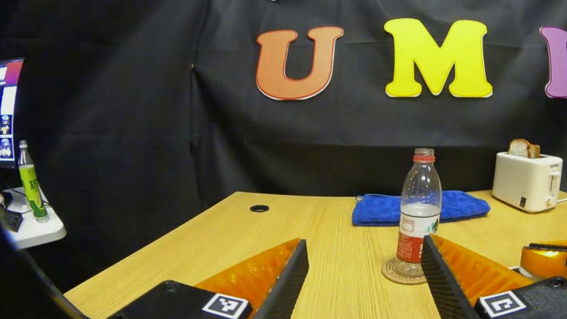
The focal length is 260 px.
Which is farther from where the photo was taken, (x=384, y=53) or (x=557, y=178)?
(x=384, y=53)

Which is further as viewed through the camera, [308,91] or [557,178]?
[308,91]

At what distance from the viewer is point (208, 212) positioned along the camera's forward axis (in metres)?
0.634

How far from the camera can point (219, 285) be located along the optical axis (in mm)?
102

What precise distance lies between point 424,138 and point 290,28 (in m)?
0.596

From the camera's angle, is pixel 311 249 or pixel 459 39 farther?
pixel 459 39

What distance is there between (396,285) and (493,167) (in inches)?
21.80

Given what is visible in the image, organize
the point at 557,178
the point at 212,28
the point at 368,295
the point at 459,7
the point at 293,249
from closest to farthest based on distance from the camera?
the point at 293,249, the point at 368,295, the point at 557,178, the point at 459,7, the point at 212,28

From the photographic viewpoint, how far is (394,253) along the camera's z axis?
378mm

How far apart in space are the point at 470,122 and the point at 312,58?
523mm

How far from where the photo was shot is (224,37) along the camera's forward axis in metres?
0.812

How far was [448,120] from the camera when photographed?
22.43 inches

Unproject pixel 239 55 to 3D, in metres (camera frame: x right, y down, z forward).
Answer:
(-0.173, -0.389, 0.800)

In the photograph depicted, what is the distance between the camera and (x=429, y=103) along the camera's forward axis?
58.6 centimetres

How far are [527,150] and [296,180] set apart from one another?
67.4 cm

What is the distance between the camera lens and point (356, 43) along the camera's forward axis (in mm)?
664

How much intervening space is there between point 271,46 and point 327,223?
0.637 metres

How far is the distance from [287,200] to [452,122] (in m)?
0.530

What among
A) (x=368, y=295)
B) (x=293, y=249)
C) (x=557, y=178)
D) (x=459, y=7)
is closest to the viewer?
(x=293, y=249)

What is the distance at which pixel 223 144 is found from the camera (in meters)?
0.859

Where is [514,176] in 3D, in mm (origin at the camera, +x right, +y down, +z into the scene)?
(554, 65, 429)

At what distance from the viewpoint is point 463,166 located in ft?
1.901

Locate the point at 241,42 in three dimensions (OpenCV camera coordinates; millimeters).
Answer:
(-178, -450, 802)
